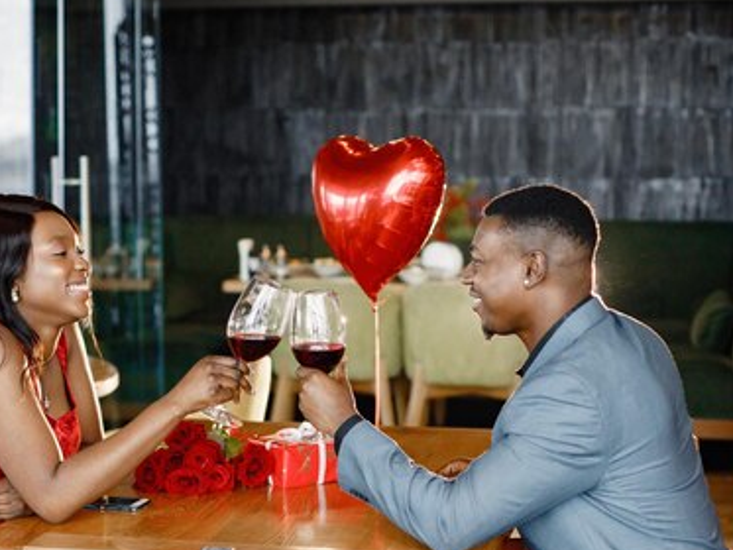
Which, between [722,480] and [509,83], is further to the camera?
[509,83]

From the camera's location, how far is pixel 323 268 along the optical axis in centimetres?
788

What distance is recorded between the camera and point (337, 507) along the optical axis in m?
2.53

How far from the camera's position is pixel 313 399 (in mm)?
2402

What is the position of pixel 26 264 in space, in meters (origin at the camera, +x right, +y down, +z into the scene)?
(-0.59, -0.02, 2.66)

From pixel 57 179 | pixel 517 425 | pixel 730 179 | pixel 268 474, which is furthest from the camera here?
pixel 730 179

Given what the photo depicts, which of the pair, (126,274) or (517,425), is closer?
(517,425)

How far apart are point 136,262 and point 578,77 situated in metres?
3.70

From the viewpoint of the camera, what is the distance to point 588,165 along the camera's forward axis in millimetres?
9542

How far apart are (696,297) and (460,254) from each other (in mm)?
1489

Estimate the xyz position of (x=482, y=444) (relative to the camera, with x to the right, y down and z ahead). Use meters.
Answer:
(0.23, 0.34, 3.10)

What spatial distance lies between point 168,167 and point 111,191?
11.3ft

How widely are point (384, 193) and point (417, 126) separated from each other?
690cm

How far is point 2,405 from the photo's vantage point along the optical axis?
2501 mm

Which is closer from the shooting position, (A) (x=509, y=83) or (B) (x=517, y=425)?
(B) (x=517, y=425)

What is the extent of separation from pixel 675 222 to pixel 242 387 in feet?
22.1

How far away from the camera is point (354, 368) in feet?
24.7

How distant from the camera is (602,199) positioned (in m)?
9.52

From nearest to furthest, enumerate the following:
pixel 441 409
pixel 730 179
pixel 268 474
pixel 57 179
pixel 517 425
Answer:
pixel 517 425 < pixel 268 474 < pixel 57 179 < pixel 441 409 < pixel 730 179

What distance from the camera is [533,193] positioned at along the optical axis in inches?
94.9

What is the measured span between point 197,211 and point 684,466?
313 inches

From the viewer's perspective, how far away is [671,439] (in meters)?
2.32

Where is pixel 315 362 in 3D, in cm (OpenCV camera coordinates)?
(-8, 14, 245)
